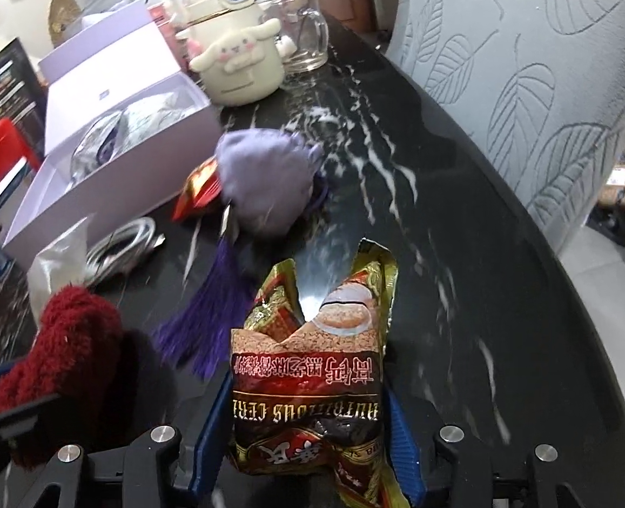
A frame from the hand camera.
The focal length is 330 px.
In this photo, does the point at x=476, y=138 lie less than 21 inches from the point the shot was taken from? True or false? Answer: true
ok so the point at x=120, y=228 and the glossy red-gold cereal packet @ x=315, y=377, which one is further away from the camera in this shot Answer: the point at x=120, y=228
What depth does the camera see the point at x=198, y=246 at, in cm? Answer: 21 centimeters
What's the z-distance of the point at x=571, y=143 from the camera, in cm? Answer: 19 centimeters
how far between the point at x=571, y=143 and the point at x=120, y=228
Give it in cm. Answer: 38 centimeters
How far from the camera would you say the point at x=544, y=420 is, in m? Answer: 0.10 meters
